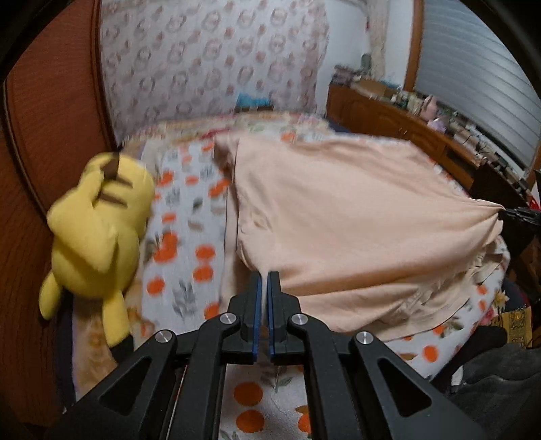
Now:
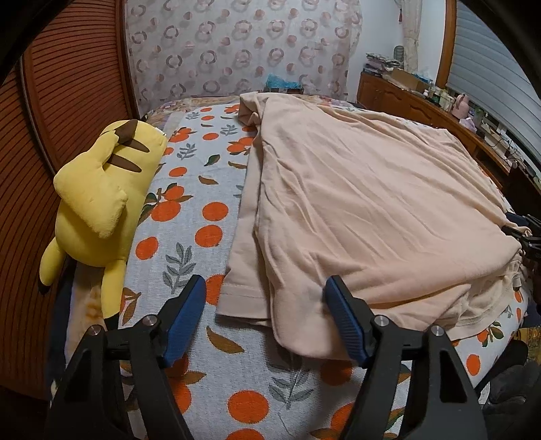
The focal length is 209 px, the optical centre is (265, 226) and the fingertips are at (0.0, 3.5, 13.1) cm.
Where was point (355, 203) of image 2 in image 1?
[318, 236]
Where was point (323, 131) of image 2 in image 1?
[288, 169]
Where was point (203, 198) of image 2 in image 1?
[194, 241]
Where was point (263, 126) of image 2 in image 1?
[236, 172]
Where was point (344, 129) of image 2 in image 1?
[306, 165]
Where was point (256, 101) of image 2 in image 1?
[229, 145]
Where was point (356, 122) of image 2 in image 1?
[318, 153]
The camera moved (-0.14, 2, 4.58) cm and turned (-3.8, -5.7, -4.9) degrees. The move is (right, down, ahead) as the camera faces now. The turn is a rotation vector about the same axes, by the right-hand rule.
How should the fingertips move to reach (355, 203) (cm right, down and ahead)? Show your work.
Same point in image 1: (318, 236)
Lens distortion: too large to triangulate
Depth ≈ 14.6 cm
Right of the camera ≈ 6.7 cm
Down from the camera ≈ -1.8 cm
From the fingertips = (right, down, depth) − fingertips = (6.7, -1.8, 14.6) − (0.0, 3.5, 13.1) = (6.7, -5.3, 1.5) cm
Is that point where the fingertips would close? no
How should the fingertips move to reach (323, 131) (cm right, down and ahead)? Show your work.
Same point in image 1: (288, 169)
Lens distortion: too large to triangulate
Depth ≈ 21.5 cm
Right of the camera ≈ 6.6 cm
Down from the camera ≈ -10.9 cm
From the fingertips = (right, down, depth) − fingertips = (6.6, -10.9, 21.5) − (0.0, 3.5, 13.1) = (6.6, -14.4, 8.4) cm
Is that point where the fingertips would close? no
